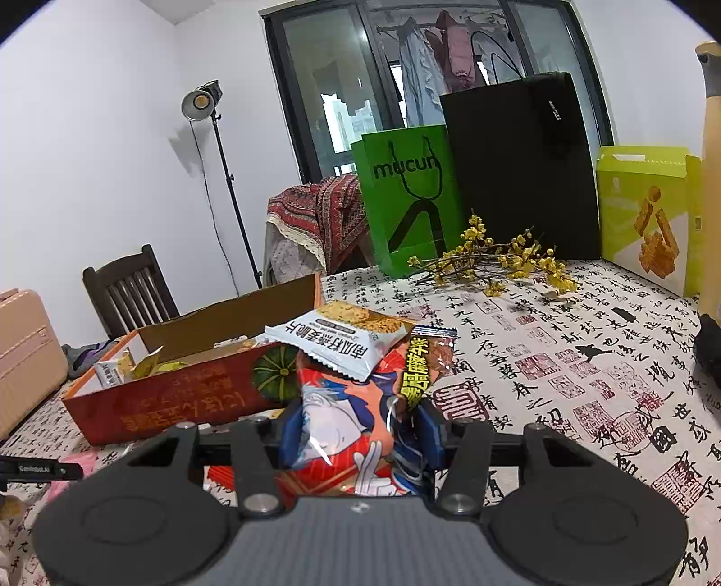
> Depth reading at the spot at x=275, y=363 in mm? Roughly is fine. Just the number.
278
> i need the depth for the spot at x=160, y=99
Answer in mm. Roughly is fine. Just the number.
1267
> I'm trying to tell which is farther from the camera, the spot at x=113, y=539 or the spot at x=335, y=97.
spot at x=335, y=97
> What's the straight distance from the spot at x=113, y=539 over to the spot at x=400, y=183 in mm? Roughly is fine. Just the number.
592
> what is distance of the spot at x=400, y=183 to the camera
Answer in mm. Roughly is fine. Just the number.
543
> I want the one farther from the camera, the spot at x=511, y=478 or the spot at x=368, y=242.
spot at x=368, y=242
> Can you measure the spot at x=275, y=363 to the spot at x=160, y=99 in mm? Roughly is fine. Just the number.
1907
